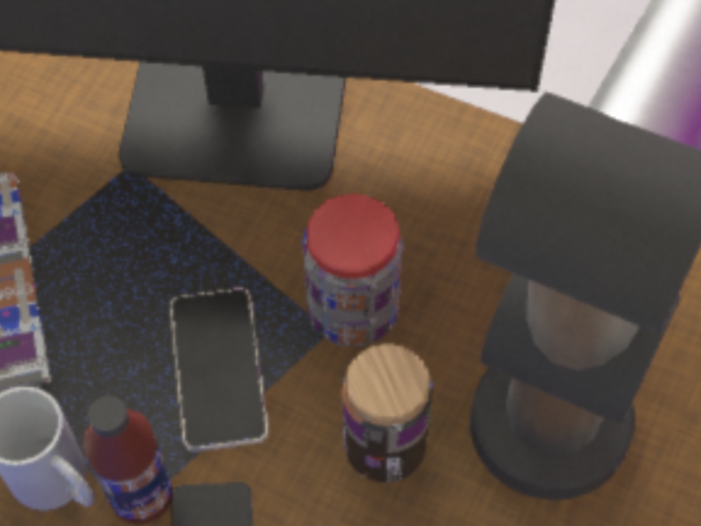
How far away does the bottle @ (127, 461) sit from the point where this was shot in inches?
40.9
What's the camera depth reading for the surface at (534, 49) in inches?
48.6
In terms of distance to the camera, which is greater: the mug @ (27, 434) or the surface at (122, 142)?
surface at (122, 142)
